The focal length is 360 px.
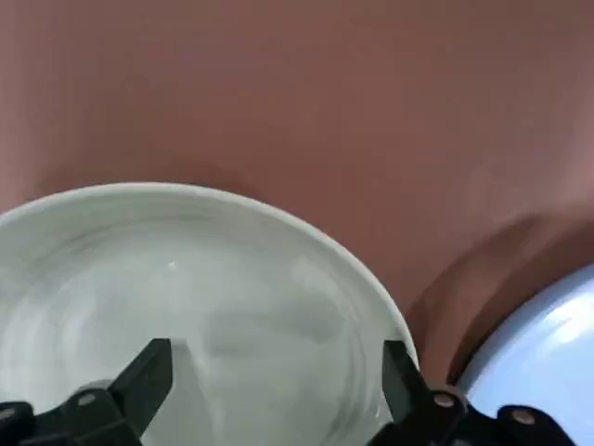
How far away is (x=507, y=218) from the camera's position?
15.3cm

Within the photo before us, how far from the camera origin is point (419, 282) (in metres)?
0.159

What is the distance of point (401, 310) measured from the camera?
16.3 cm

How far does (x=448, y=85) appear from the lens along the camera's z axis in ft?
0.435

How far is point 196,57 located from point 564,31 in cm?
13.3

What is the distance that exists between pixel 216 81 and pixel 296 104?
2.9 centimetres

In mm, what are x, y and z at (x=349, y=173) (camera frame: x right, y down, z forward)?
(20, -21, 140)

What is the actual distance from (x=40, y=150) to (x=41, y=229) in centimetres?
2.8

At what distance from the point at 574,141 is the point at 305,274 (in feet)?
0.397

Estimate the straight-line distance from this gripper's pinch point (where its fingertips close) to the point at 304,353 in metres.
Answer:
0.012

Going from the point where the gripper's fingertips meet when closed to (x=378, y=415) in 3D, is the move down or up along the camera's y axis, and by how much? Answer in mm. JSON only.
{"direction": "down", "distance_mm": 31}

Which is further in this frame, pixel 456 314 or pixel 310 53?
pixel 456 314

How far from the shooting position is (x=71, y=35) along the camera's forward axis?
0.116m

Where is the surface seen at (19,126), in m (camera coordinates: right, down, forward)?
(-0.096, -0.035, 0.124)

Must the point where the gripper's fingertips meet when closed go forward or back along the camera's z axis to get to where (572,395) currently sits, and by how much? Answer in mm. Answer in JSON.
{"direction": "forward", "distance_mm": 21}

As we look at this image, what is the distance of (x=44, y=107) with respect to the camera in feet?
0.401

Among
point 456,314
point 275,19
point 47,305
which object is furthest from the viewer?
point 456,314

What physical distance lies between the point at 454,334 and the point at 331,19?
145 millimetres

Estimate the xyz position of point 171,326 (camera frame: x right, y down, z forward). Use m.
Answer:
(-0.053, 0.041, 0.150)

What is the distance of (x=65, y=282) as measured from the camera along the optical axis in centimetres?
14.1

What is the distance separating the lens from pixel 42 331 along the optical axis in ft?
0.477

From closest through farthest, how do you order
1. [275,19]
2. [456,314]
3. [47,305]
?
1. [275,19]
2. [47,305]
3. [456,314]

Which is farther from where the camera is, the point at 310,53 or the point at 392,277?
the point at 392,277

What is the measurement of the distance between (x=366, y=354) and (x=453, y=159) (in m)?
0.088

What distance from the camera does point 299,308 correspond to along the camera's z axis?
0.151 m

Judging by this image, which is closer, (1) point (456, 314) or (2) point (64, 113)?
(2) point (64, 113)

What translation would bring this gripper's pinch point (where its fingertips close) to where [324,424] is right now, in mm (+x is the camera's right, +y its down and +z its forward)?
(20, 40, 9)
